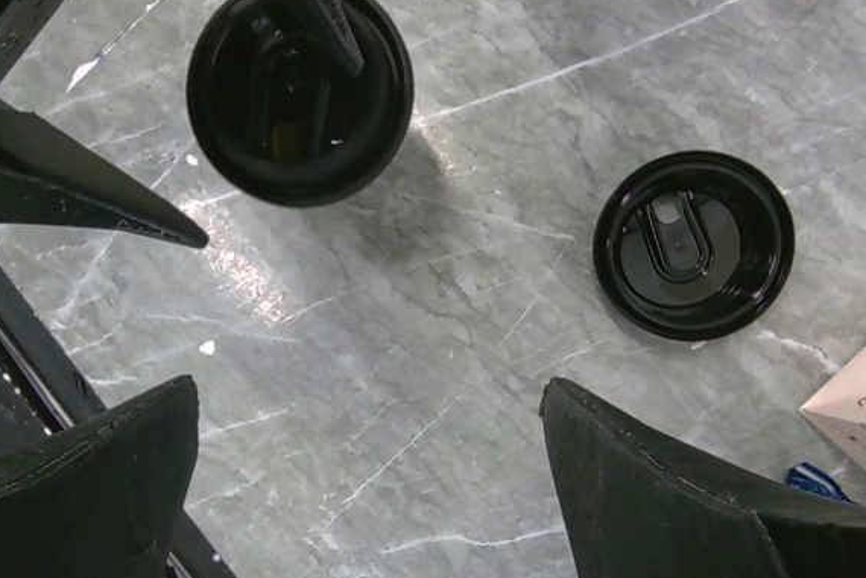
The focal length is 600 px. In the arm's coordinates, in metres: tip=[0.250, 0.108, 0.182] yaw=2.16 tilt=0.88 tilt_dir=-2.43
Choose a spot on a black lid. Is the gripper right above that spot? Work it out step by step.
Black lid: at (695, 233)
Going straight down, the gripper lands at: (430, 350)
Gap right in the picture ≈ 0.132 m
Gap up in the picture ≈ 0.059 m
Picture right, in the arm's axes = (cos(yaw), sin(yaw)) = (cos(2.16), sin(2.16)) = (-0.556, 0.831)
Picture up, in the arm's axes = (-sin(yaw), cos(yaw)) = (-0.831, -0.556)
Move = gap right · picture right + gap up · picture up = 0.132 · (-0.556, 0.831) + 0.059 · (-0.831, -0.556) = (-0.122, 0.077) m
Goal = tip + move = (0.250, 0.108) + (-0.122, 0.077) = (0.128, 0.185) m
Length of the move = √((-0.122)² + 0.077²) = 0.144 m
Lined up (within 0.02 m)? 0.144 ≥ 0.02, so no
